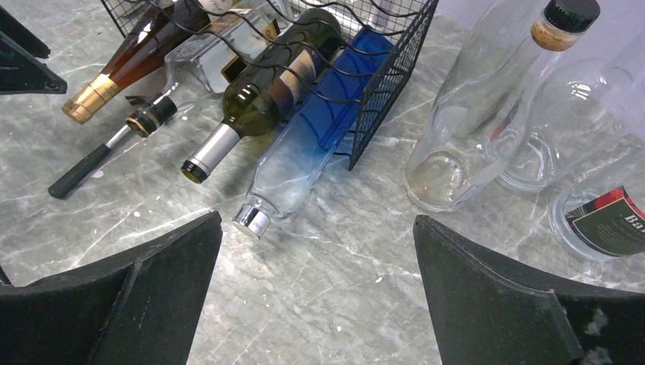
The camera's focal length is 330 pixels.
The TCP must translate sideways to align with the wine bottle located at column 265, row 91, by 6.9 cm to the left.
Right now, the black cap located at column 576, row 22 is 19.9 cm from the gripper tips.
The lateral shift required before the jaws line up with the rack located at column 390, row 19 is 8.9 cm to the right.
For the fingers to line up with the black handle located at column 88, row 163, the hand should shift 28.8 cm to the left.
Along where the gripper points, the separation between its tips and the black handle located at column 88, row 163 is 19.1 cm.
